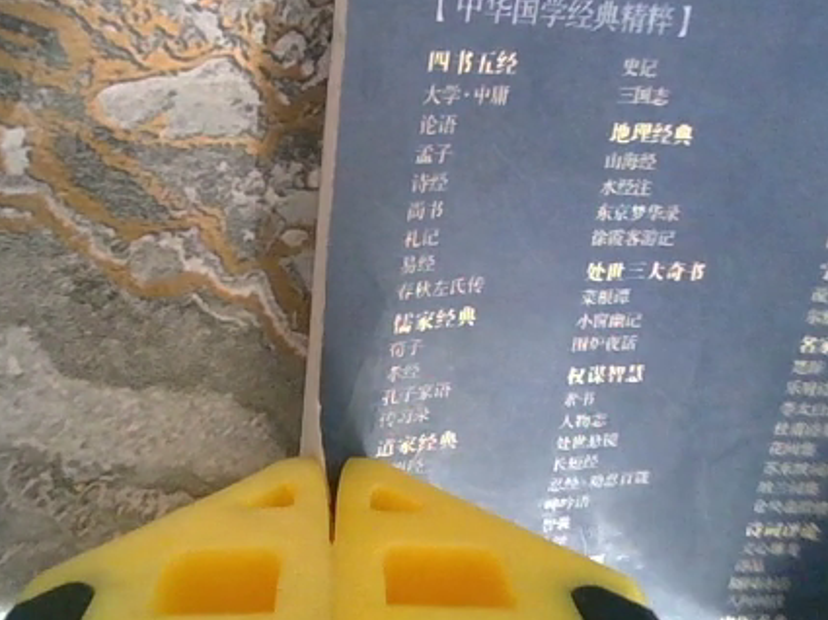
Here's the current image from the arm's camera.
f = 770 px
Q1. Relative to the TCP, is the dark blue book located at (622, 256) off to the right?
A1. Yes

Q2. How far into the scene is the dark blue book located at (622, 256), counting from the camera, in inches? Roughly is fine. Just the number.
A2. 4

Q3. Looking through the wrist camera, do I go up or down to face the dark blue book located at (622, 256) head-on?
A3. up

